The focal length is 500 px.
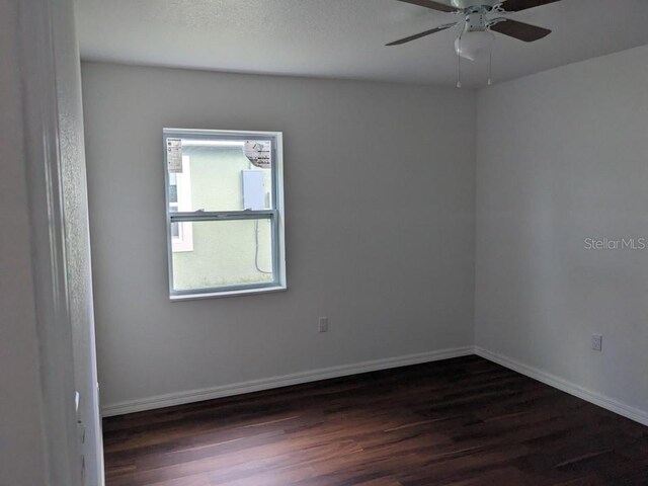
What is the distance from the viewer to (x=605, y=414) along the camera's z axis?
3459mm

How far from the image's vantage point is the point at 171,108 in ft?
11.7

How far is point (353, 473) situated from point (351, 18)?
8.00ft

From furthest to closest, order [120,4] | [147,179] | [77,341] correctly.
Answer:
[147,179] > [120,4] > [77,341]

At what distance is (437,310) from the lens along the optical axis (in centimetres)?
460

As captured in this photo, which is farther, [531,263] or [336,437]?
[531,263]

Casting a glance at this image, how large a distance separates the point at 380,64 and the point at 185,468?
2901 mm

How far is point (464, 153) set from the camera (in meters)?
4.55

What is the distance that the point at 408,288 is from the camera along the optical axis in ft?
14.6

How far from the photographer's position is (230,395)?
12.7ft

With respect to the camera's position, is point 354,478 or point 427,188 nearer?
point 354,478

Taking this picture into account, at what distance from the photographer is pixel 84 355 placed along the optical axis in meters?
1.23

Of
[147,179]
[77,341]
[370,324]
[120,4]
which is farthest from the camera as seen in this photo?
[370,324]

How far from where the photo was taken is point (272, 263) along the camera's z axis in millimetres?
4062

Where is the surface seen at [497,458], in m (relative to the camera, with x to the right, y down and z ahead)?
(1.01, 1.25, 2.94)

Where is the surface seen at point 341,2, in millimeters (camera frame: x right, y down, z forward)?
(83, -1123, 2355)

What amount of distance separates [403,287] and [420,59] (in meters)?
1.92

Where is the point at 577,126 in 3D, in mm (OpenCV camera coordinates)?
(1841, -849, 3662)

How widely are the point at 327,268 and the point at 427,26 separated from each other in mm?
2036

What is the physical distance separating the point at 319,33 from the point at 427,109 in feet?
5.94

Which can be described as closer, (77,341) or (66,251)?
(66,251)

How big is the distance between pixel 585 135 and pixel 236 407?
3197 millimetres

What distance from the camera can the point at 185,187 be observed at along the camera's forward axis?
372 centimetres
